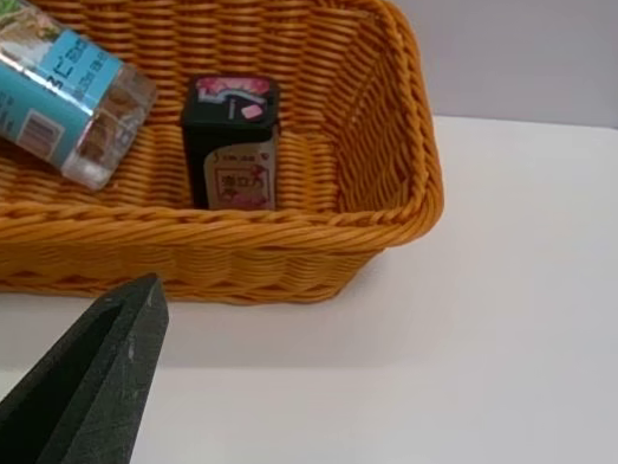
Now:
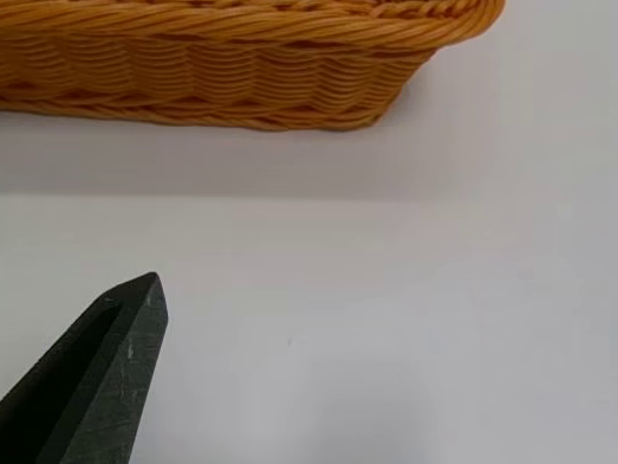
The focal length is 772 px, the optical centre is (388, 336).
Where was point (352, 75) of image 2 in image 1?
[315, 266]
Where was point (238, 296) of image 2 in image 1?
[215, 460]
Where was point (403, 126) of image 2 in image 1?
[362, 296]
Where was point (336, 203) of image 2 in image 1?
[302, 370]
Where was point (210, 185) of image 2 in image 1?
[191, 356]
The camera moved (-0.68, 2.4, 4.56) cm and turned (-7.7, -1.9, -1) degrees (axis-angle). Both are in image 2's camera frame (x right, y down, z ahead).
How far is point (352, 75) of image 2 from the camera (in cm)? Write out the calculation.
In image 1: (315, 266)
Lens distortion: small
With the camera's turn undone = (315, 266) rotated by (7.7, 1.9, 1) degrees = (342, 159)
Parallax in y = 159 - 75 = 84 px
Pixels from centre = 159 - 336 = -177 px
Depth = (focal length · move down - pixels from centre · move ahead) / parallax = (772 · 2.4 - (-177) · 4.56) / 84 = (1852.8 - (-807.12)) / 84 = 2659.92 / 84 = 31.7 cm
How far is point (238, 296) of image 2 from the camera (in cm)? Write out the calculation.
In image 1: (215, 460)
Lens distortion: small
With the camera's turn undone = (215, 460) rotated by (7.7, 1.9, 1) degrees = (242, 352)
Parallax in y = 352 - 296 = 56 px
Pixels from centre = 352 - 336 = 16 px
Depth = (focal length · move down - pixels from centre · move ahead) / parallax = (772 · 2.4 - 16 · 4.56) / 56 = (1852.8 - 72.96) / 56 = 1779.84 / 56 = 31.8 cm
